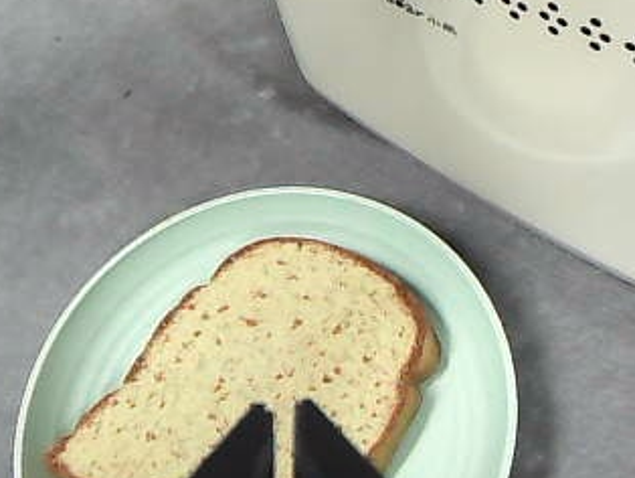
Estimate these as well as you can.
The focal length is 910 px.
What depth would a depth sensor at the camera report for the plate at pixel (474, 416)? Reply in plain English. Depth: 35.6 cm.
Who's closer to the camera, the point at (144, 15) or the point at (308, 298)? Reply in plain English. The point at (308, 298) sits closer.
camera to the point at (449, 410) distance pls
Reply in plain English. I'd say 36.0 cm.
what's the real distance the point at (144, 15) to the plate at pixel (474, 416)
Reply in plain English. Estimated: 30.8 cm.
